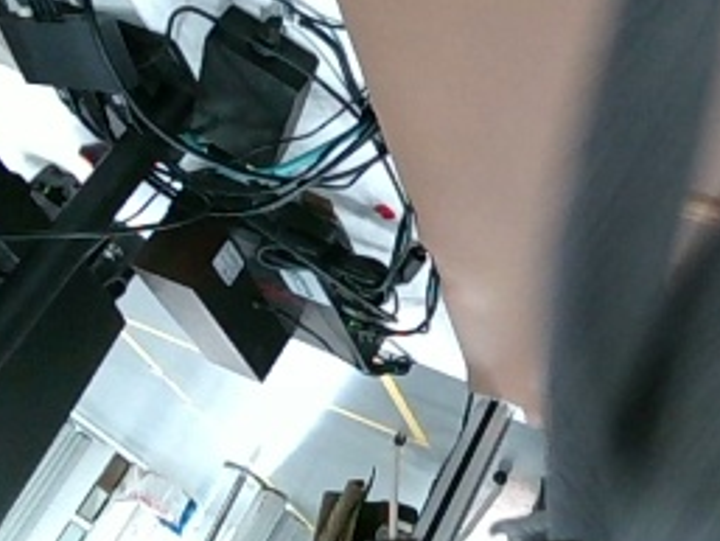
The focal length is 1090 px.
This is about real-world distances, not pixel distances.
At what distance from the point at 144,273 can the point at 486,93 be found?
0.528 metres

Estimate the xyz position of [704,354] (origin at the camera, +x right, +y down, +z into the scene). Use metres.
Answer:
(0.072, 0.018, 0.221)

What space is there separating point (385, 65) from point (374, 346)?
485 millimetres

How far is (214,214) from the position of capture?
3.531ft

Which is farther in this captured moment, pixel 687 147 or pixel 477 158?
pixel 477 158

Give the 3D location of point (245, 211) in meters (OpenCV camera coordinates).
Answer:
(-0.104, -0.056, 1.049)

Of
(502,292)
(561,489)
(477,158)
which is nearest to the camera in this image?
(561,489)

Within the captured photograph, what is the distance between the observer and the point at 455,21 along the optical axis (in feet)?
2.293

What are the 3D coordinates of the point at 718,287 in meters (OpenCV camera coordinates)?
(0.078, 0.004, 0.229)

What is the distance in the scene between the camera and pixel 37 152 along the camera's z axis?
50.03 inches

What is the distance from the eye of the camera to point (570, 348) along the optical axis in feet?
0.725

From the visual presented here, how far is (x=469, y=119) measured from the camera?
79.2 centimetres

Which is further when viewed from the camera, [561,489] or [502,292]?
[502,292]

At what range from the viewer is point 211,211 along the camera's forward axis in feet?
3.533

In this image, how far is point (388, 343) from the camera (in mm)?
1263

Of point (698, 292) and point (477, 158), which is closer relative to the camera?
point (698, 292)

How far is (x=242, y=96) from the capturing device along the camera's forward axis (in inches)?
36.13

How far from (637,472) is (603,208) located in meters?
0.054

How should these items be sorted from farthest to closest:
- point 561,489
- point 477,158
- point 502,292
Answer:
1. point 502,292
2. point 477,158
3. point 561,489

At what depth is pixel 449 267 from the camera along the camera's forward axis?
40.65 inches

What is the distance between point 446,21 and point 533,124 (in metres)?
0.101

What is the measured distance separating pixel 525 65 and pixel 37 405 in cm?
62.7

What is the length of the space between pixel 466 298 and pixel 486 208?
200 mm
